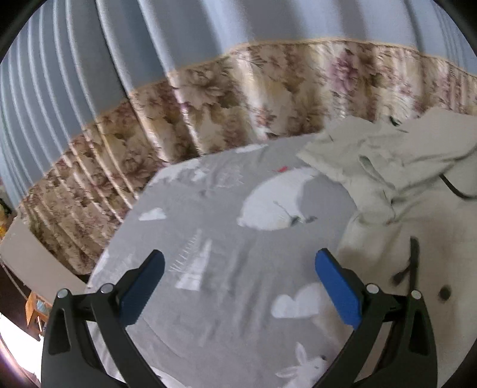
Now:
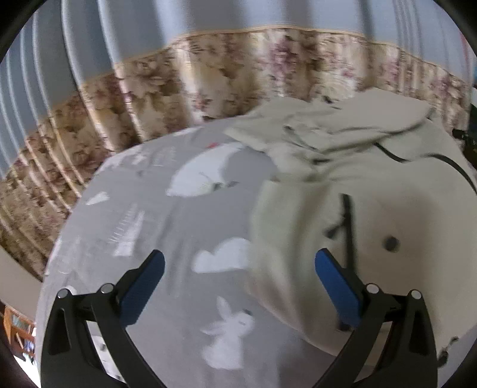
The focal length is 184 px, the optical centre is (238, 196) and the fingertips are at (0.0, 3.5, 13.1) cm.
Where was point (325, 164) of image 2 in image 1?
[402, 205]
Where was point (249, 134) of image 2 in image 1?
[326, 162]
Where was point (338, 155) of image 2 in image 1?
[412, 194]
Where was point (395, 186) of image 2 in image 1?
[458, 228]
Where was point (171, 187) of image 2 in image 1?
[242, 215]
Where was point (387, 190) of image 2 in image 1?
[451, 233]
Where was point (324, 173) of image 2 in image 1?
[400, 215]
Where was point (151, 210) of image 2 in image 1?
[220, 240]
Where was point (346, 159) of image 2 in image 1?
[419, 198]
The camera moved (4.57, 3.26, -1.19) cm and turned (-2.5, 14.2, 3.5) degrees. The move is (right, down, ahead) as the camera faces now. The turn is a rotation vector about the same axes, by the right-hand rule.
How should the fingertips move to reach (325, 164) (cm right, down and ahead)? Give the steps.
In image 1: (402, 205)
Lens distortion: too large to triangulate
Depth by eye ≈ 22.6 cm
Right of the camera ≈ 11.7 cm
Down from the camera ≈ -4.3 cm
Offset = (right, down, depth) − fingertips = (11.7, -4.3, 22.6) − (0.0, 3.5, 13.1) = (11.7, -7.8, 9.5) cm
Between the fingers? no
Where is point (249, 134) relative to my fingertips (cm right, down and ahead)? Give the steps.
In image 1: (326, 162)
Lens distortion: too large to triangulate
Depth by eye ≈ 30.7 cm
Right of the camera ≈ 1.8 cm
Down from the camera ≈ -10.7 cm
Offset = (right, down, depth) − fingertips = (1.8, -10.7, 30.7) − (0.0, 3.5, 13.1) = (1.8, -14.2, 17.6) cm
Between the fingers? no
